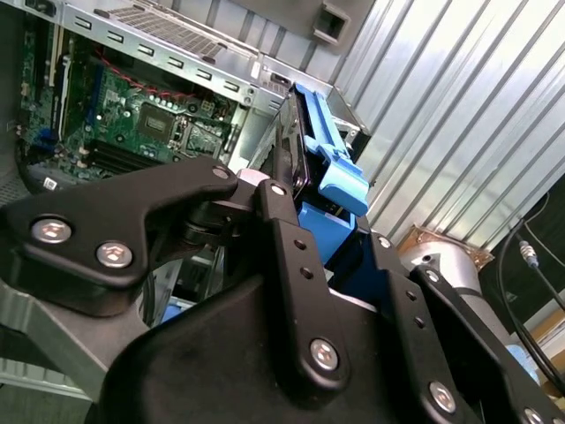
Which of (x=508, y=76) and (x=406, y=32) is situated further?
(x=508, y=76)

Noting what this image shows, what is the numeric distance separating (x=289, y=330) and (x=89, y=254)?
0.04 m

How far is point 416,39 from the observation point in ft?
1.34

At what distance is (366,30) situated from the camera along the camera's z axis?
40.4cm

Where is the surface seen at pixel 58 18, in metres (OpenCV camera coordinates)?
(-0.155, -0.133, 0.240)

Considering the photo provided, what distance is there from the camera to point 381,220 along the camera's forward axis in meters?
0.54

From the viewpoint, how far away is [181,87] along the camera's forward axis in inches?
11.02

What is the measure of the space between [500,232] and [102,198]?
62.7 centimetres

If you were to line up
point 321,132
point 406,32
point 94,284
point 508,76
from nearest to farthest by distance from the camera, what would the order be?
point 94,284 < point 321,132 < point 406,32 < point 508,76

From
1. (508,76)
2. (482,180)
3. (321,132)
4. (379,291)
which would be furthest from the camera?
(482,180)

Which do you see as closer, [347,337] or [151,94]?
[347,337]

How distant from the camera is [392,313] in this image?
0.288ft

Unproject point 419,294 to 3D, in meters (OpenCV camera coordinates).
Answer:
(0.039, 0.024, 0.099)

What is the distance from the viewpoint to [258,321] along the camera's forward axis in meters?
0.07

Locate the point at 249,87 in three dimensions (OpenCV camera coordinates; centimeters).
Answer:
(-2.5, -9.4, 26.8)

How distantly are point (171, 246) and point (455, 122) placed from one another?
465 mm

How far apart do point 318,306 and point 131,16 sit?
1.004 ft

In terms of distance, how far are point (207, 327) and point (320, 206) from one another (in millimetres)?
76

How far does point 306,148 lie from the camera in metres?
0.15

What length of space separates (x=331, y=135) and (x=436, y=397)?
4.96 inches

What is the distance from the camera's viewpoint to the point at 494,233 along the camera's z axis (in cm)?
56.3

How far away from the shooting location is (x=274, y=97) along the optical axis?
27.2 cm
